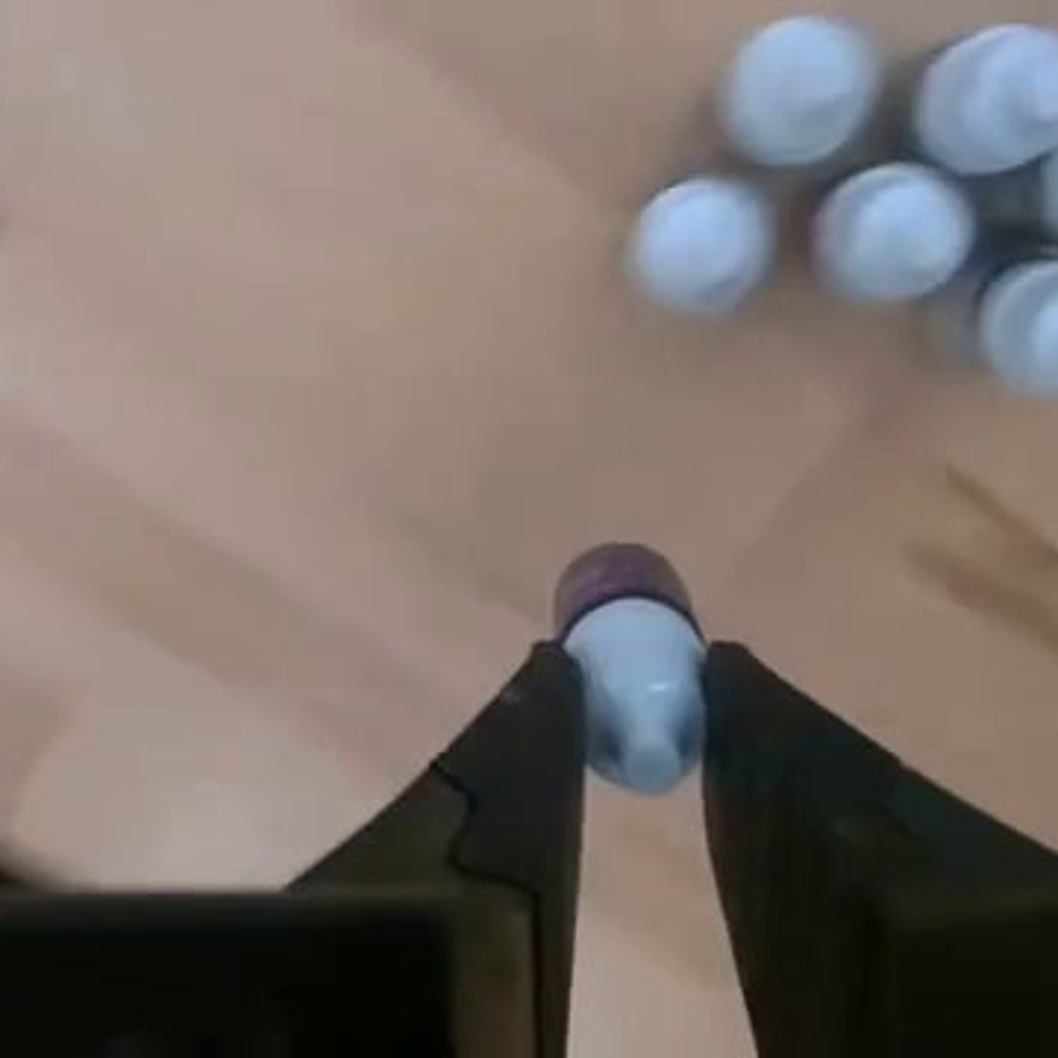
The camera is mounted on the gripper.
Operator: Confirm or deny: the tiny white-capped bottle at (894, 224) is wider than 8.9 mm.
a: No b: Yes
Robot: b
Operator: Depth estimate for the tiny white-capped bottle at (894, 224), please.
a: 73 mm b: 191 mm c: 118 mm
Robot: c
